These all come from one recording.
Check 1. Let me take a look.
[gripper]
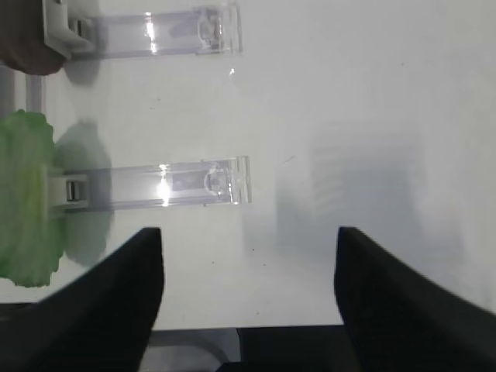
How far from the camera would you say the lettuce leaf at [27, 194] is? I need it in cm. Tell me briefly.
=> Estimated at 24.7 centimeters.
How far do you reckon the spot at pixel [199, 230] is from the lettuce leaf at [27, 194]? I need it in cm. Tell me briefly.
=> About 12.3 centimeters.
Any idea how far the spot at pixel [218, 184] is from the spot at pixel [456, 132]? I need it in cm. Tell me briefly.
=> Roughly 19.4 centimeters.
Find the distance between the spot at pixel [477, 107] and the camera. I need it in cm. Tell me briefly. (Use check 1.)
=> Somewhere near 30.3 centimeters.
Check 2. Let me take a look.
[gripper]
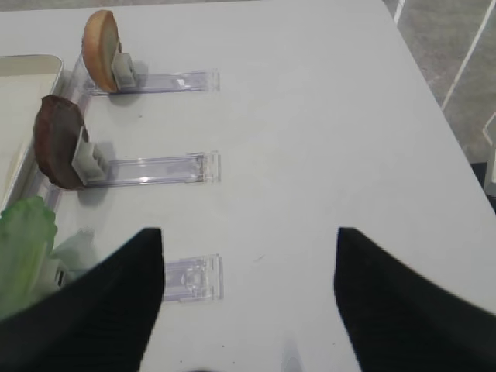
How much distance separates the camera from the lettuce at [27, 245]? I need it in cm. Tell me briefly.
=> Looks like 28.6 centimeters.
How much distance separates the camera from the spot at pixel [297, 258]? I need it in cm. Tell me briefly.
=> 34.7 centimeters, roughly.
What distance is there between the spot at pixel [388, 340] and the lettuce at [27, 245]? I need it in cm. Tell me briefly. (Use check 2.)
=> Around 28.4 centimeters.
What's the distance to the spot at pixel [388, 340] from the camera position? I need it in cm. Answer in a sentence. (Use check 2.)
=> Its depth is about 8.2 centimeters.
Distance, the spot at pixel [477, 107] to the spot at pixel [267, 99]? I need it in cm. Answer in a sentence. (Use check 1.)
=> That's roughly 16.6 centimeters.
